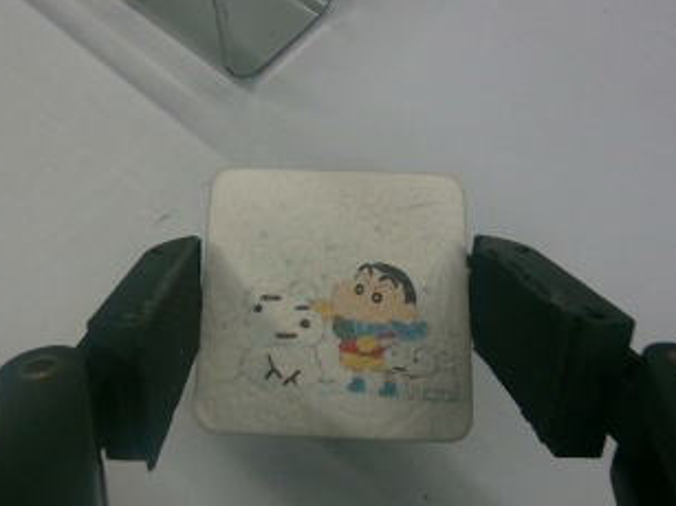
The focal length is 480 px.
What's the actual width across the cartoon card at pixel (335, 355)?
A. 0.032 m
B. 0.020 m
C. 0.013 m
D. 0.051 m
D.
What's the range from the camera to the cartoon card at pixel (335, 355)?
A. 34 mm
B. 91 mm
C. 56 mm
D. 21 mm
B.
